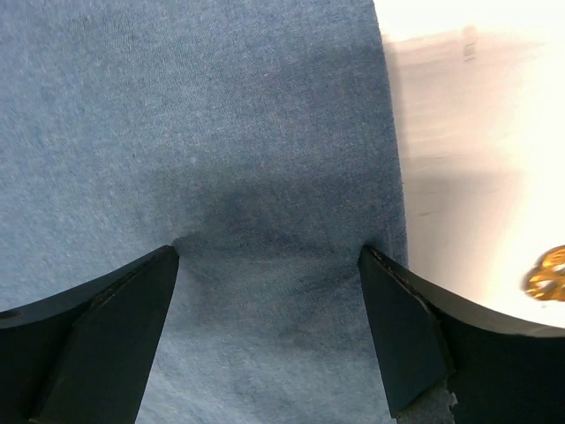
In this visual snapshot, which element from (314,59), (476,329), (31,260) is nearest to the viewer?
(476,329)

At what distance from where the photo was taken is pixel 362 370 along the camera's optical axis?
0.17 m

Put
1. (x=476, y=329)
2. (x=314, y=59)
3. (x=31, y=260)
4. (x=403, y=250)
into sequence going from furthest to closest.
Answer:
(x=31, y=260)
(x=403, y=250)
(x=314, y=59)
(x=476, y=329)

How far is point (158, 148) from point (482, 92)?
0.12m

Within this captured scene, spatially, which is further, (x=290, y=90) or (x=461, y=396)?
(x=290, y=90)

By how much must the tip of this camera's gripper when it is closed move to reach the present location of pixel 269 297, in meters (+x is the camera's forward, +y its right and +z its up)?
(0.012, 0.000, -0.021)

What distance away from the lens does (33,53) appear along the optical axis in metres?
0.13

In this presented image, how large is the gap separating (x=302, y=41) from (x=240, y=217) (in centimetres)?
7.1

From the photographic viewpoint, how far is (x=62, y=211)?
0.16m

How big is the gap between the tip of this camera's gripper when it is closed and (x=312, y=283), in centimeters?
2.4

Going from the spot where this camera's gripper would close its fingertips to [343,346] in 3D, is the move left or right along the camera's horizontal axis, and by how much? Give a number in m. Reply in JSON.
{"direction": "right", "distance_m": 0.036}

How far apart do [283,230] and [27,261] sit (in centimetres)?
13.7

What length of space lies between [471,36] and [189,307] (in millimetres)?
161

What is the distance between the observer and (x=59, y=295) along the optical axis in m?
0.09

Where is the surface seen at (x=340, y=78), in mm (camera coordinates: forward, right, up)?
(120, 20, 48)

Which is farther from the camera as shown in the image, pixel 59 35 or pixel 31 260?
pixel 31 260

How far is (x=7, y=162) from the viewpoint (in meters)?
0.15

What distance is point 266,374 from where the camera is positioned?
0.600 feet

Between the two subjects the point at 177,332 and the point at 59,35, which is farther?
the point at 177,332

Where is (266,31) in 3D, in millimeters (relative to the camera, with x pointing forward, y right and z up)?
(117, -6, 63)

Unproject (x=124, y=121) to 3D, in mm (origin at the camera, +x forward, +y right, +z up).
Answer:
(137, -63, 38)

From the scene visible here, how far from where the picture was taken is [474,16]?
0.349 ft

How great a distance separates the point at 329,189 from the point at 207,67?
0.06 meters

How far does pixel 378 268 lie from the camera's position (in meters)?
0.12

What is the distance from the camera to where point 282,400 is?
18.9 cm

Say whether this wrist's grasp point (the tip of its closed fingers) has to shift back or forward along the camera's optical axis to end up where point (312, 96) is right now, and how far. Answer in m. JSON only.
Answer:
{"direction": "back", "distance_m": 0.026}

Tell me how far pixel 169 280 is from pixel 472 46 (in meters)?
0.14
